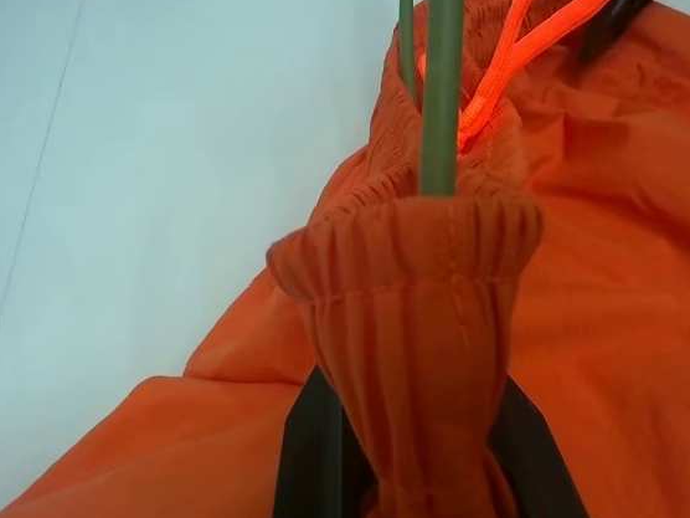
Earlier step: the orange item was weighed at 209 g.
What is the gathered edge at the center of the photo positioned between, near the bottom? Two black gripper fingers
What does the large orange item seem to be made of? Thin fabric
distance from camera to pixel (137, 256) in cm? 24.6 cm
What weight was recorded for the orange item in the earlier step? 209 g
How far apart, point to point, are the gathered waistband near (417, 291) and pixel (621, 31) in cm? 18.5 cm
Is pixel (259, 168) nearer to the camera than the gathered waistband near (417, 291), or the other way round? The gathered waistband near (417, 291)
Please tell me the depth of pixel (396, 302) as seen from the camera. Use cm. 5.8 cm
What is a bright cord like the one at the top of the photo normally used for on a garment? Tightening or tying it
